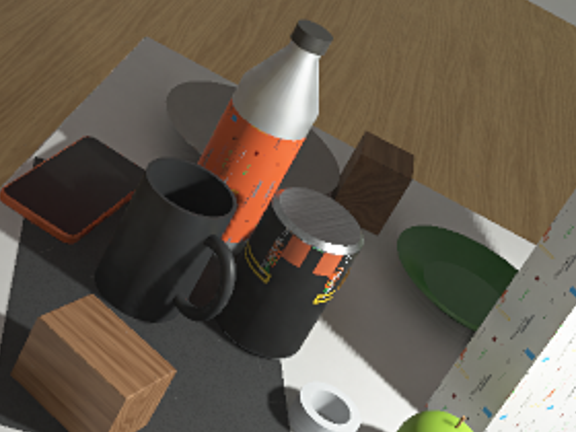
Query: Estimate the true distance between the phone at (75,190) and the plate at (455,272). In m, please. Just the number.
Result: 0.384
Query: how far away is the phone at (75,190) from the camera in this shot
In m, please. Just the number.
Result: 0.917
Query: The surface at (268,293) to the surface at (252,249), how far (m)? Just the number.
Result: 0.033
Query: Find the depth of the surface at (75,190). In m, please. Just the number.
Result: 0.917
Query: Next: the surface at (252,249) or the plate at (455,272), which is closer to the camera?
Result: surface at (252,249)
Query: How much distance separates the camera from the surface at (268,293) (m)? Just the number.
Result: 0.838
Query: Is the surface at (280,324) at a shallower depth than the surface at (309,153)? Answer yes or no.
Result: yes
